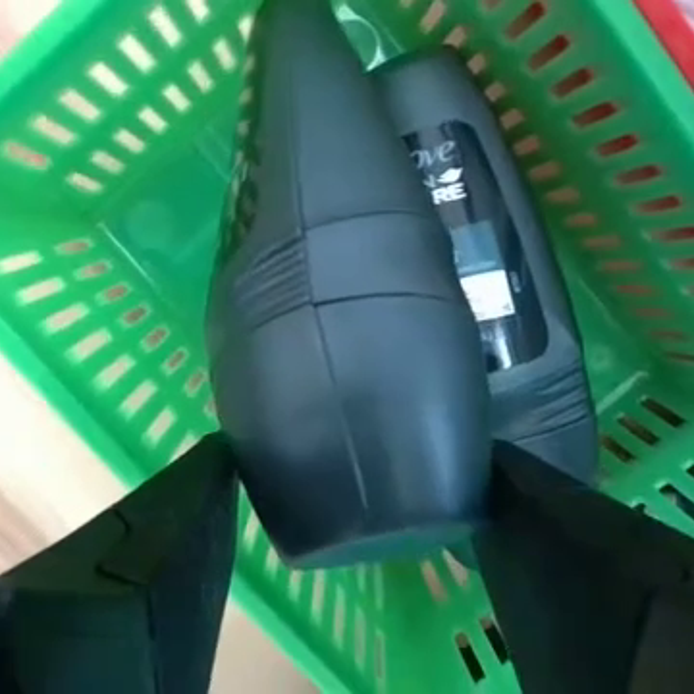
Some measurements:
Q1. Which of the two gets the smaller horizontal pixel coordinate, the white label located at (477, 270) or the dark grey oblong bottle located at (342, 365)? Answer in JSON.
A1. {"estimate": "the dark grey oblong bottle"}

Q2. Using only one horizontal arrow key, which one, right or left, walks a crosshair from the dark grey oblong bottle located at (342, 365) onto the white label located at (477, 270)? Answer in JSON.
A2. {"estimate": "right"}

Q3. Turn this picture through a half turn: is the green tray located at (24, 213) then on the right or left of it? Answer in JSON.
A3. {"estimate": "right"}

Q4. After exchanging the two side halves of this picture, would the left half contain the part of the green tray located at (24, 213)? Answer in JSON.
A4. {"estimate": "no"}

